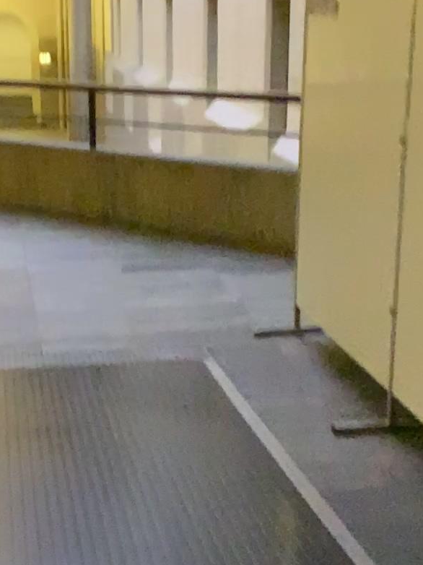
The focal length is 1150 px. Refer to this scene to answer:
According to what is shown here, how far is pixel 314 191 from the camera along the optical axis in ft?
15.9

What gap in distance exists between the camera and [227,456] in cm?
371

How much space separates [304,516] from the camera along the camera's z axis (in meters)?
3.21

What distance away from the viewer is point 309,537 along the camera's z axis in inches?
121

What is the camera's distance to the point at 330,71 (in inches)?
182

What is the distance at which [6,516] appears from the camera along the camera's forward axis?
125 inches
